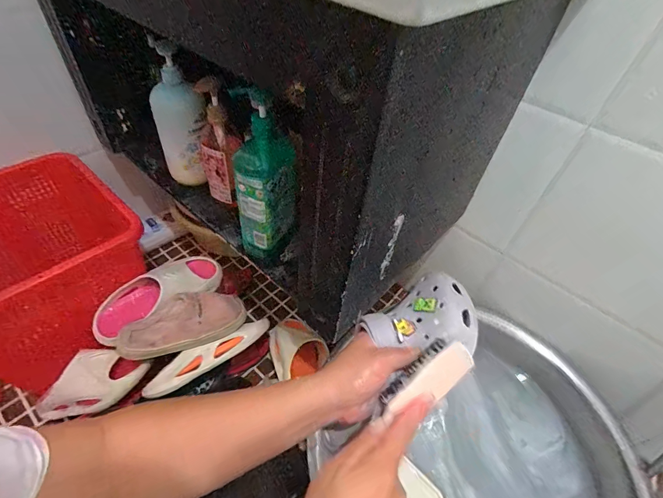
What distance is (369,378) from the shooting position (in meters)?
0.334

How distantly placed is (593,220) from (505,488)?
0.560m

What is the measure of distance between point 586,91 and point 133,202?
111.8 cm

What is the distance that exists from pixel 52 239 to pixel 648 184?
1.243 m

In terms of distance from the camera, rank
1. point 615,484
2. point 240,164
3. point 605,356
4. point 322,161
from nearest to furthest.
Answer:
1. point 240,164
2. point 322,161
3. point 615,484
4. point 605,356

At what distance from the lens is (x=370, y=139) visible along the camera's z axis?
559 millimetres

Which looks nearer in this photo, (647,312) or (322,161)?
(322,161)

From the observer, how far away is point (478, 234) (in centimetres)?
77.2

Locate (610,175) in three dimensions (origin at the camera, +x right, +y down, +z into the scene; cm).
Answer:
(47.7, -12.5, 59.0)

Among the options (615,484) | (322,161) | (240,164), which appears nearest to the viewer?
(240,164)

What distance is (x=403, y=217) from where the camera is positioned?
0.719 meters

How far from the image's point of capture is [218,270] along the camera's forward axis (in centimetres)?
80.2

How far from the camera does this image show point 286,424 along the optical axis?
0.317 meters

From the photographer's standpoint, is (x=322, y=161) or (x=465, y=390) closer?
(x=322, y=161)

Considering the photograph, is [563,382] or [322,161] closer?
[322,161]

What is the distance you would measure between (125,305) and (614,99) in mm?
945

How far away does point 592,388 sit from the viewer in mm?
718

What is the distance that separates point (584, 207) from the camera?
63.8cm

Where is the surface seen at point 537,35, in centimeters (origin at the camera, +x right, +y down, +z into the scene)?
(30.4, -31.5, 50.9)

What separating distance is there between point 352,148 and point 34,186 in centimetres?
73.9

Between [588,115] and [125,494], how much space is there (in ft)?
2.465

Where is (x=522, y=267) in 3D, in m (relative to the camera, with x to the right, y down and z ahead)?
(0.419, 0.040, 0.755)

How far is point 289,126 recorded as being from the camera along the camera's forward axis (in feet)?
1.534
